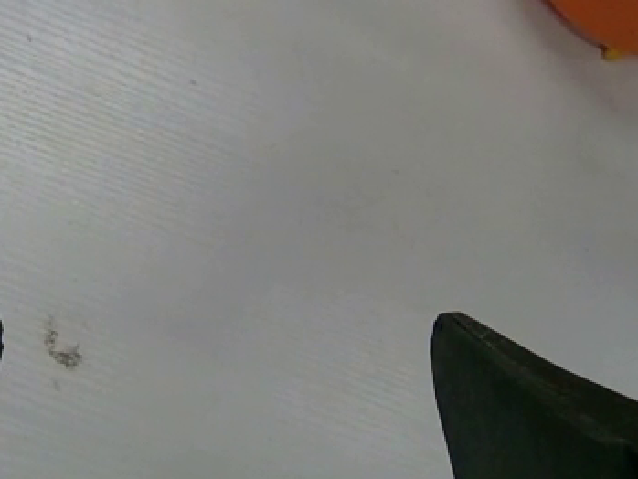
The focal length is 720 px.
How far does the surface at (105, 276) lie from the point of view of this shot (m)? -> Approx. 0.289 meters
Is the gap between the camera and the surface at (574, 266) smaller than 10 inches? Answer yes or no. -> No
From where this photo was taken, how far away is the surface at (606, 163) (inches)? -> Approx. 15.1 inches
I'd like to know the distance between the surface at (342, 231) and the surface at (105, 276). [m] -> Approx. 0.108 meters
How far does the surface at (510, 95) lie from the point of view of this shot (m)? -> Approx. 0.370 meters
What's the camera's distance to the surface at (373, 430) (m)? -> Approx. 0.321 meters
